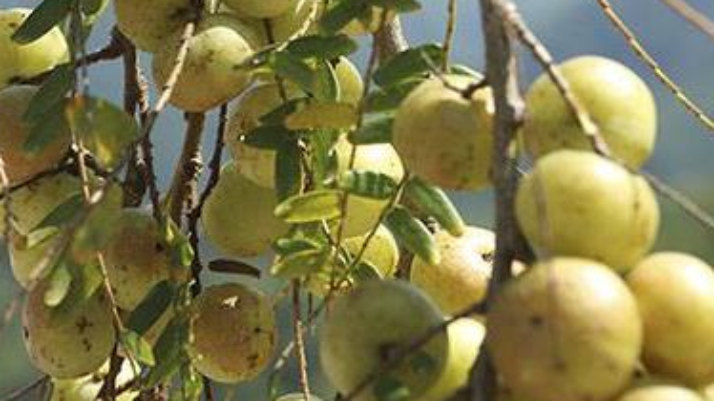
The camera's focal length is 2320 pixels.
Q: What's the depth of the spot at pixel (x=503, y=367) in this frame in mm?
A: About 435 millimetres.
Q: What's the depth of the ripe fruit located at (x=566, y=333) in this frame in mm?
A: About 425 millimetres.
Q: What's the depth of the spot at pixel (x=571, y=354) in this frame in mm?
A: About 430 millimetres.
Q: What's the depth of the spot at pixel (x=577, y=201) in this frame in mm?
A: About 451 millimetres.
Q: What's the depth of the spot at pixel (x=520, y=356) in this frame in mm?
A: About 431 millimetres.
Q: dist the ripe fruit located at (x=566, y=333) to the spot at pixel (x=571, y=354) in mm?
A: Roughly 6 millimetres.
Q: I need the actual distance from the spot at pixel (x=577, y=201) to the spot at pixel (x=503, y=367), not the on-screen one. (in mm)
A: My estimate is 37 millimetres.
